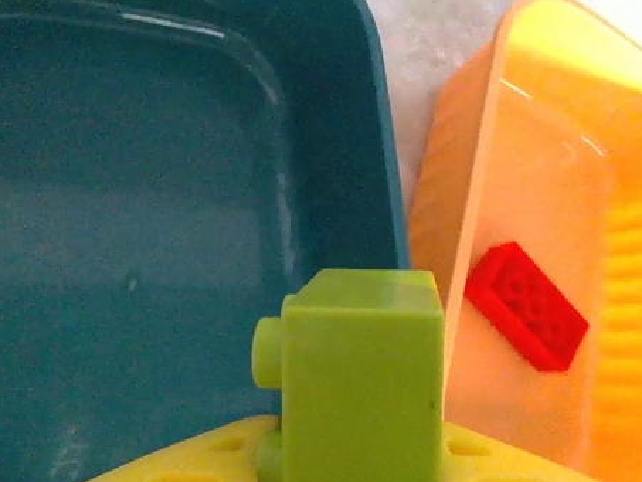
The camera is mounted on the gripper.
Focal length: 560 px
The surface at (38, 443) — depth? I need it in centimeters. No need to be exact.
19 centimetres

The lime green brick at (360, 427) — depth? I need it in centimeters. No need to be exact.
5 centimetres

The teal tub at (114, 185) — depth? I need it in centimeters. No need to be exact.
22 centimetres

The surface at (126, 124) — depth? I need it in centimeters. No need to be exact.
22 centimetres

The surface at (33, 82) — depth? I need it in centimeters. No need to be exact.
21 centimetres

